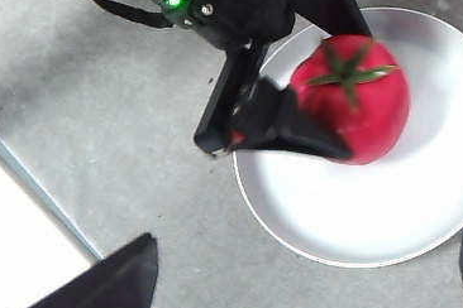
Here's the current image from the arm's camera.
How far does the hand need to go straight ahead to be even with the white plate at (381, 212) in cm? Answer in JSON. -> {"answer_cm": 21.3}
Estimate how much forward motion is left before the fingertips come level with the tomato at (351, 86). Use cm. Answer in JSON. -> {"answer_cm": 20.8}
Which way must you shift to be aligned with the white plate at (381, 212): left or right? Answer in JSON. -> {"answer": "right"}
